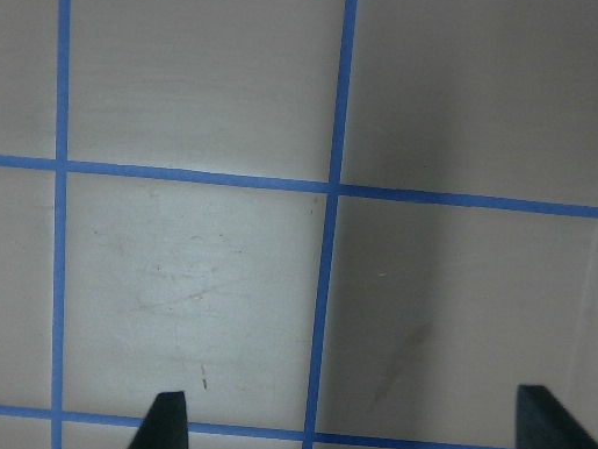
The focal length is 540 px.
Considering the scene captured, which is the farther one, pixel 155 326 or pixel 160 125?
pixel 155 326

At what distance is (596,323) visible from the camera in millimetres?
496

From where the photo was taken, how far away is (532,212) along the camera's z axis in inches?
18.79

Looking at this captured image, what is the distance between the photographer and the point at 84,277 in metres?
0.499

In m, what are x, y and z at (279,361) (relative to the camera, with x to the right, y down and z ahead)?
(-0.018, 0.128, 0.510)

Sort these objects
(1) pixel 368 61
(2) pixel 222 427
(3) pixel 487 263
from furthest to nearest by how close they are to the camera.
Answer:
1. (2) pixel 222 427
2. (3) pixel 487 263
3. (1) pixel 368 61

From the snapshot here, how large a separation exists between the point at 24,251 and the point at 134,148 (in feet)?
0.462

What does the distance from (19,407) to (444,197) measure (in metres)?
0.448

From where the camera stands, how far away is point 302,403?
517 millimetres

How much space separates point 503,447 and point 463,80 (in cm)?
34.9

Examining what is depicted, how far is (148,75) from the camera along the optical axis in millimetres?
462

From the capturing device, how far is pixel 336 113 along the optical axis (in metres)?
0.464

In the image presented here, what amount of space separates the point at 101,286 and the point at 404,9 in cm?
36.5

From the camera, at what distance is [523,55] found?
1.481 ft

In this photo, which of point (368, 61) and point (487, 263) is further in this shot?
point (487, 263)

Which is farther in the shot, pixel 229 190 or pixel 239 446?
pixel 239 446

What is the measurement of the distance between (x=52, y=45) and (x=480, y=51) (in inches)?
14.43

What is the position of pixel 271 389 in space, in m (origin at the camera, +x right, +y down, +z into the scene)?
(-0.026, 0.156, 0.515)

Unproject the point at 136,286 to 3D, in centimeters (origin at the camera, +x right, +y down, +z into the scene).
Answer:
(-14.9, 5.7, 49.9)

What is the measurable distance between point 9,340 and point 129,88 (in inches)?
10.32

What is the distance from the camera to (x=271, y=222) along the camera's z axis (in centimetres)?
48.5

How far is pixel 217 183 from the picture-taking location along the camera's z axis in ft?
1.570

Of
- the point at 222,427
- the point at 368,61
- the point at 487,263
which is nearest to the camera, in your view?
the point at 368,61
